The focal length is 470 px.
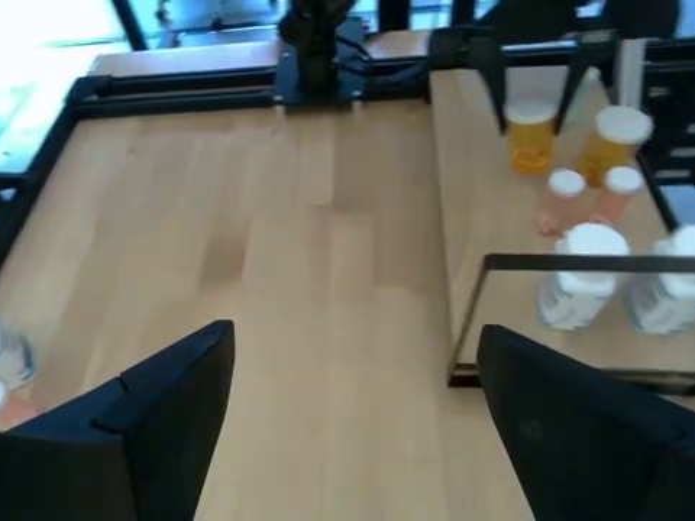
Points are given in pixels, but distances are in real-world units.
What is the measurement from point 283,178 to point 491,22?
0.284 m

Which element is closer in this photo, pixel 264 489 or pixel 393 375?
pixel 264 489

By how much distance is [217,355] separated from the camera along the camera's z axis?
9.2 centimetres

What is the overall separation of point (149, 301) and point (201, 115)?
0.314m

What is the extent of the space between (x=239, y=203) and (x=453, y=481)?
37.2 centimetres

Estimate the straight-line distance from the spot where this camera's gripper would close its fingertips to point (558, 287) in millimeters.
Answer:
292

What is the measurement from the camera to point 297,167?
58.9 centimetres

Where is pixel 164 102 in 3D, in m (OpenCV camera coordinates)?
(-0.268, -0.232, 0.667)

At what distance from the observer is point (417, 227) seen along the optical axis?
1.712 ft

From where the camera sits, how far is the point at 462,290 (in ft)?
1.378

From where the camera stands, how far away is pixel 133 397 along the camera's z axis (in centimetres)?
6.6

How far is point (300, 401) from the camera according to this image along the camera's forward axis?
0.410m

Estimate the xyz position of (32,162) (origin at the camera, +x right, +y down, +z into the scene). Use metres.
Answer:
(-0.414, -0.129, 0.584)

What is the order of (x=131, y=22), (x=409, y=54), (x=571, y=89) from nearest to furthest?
(x=571, y=89)
(x=409, y=54)
(x=131, y=22)

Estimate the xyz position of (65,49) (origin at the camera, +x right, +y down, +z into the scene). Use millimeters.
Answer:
(-1580, -1183, 2511)

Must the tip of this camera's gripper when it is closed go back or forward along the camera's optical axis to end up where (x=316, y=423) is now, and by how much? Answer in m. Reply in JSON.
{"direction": "forward", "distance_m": 0.289}

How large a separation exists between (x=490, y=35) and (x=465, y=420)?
0.326m

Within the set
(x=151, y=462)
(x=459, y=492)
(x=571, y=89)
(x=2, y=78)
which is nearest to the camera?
(x=151, y=462)

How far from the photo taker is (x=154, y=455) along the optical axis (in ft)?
0.216

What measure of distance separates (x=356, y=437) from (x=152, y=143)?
18.95 inches

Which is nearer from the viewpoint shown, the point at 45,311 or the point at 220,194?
the point at 45,311

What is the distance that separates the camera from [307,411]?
15.93 inches

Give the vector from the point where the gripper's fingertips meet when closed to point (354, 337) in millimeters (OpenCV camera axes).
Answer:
(3, 53, 335)

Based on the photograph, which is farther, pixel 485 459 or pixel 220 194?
pixel 220 194

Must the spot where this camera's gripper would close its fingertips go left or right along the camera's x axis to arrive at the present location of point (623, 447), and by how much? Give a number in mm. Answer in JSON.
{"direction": "right", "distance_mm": 34}

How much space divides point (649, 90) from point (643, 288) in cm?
43.4

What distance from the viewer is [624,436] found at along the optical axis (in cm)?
6.4
